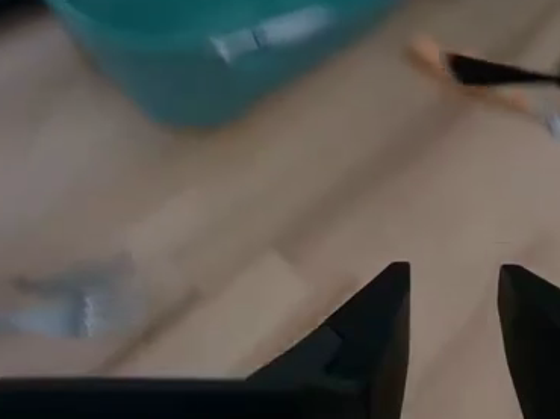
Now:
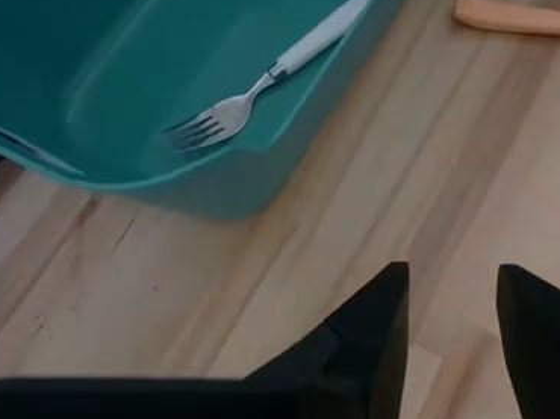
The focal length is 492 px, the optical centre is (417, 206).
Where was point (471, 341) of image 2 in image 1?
[342, 281]
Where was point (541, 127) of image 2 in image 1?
[449, 151]
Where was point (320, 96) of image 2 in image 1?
[289, 59]
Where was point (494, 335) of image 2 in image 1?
[359, 287]
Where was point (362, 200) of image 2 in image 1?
[293, 154]
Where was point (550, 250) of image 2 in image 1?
[425, 240]
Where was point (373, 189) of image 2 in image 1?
[304, 150]
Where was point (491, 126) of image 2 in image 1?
[412, 137]
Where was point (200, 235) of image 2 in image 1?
[151, 134]
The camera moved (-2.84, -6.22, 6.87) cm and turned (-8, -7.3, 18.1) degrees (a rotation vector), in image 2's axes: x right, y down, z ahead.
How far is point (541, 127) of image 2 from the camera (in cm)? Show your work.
Same point in image 1: (449, 151)
Lens distortion: small
Without the rotation = (449, 151) rotated by (8, 7.3, -18.1) degrees = (483, 62)
Disparity in y = 62 − 127 = -65 px
Pixels from centre = 62 − 206 = -144 px
Depth = (focal length × move down − pixels from centre × move ahead) ÷ disparity = (492 × (-6.22) − (-144) × 6.87) ÷ (-65) = (-3060.24 − (-989.28)) ÷ (-65) = -2070.96 ÷ (-65) = 31.9 cm
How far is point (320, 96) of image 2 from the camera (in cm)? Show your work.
Same point in image 1: (289, 59)
Lens distortion: small
Without the rotation = (289, 59) rotated by (8, 7.3, -18.1) degrees = (298, 27)
Disparity in y = 27 − 96 = -69 px
Pixels from centre = 27 − 206 = -179 px
Depth = (focal length × move down − pixels from centre × move ahead) ÷ disparity = (492 × (-6.22) − (-179) × 6.87) ÷ (-69) = (-3060.24 − (-1229.73)) ÷ (-69) = -1830.51 ÷ (-69) = 26.5 cm
